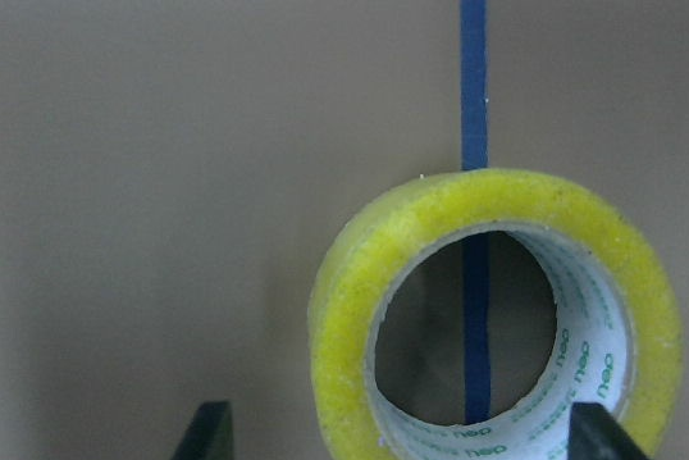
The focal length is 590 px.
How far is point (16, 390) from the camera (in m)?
0.20
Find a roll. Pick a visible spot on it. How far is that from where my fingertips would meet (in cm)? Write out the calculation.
Where the fingertips would meet: at (396, 419), depth: about 16.0 cm
Roll: at (616, 351), depth: about 18.0 cm
Ahead = object depth - fingertip depth = 18.0 - 16.0 = 2.0 cm
Right of the fingertips: about 6.9 cm
Down from the fingertips: about -1.3 cm
Total distance = sqrt(ahead^2 + right^2 + down^2) = sqrt(2.0^2 + 6.9^2 + (-1.3)^2) = 7.3 cm
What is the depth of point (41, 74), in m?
0.20
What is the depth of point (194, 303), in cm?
20.7
